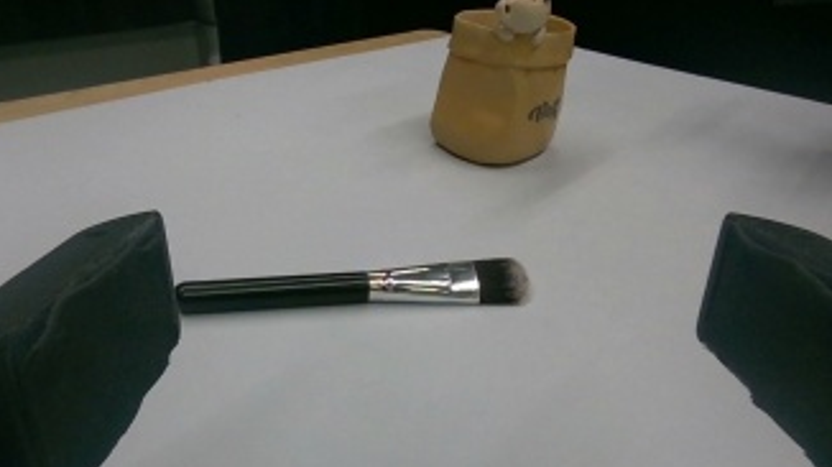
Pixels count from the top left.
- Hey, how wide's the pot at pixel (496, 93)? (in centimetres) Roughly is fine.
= 7
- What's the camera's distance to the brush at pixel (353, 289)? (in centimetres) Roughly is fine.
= 22
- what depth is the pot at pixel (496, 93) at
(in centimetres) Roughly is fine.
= 32
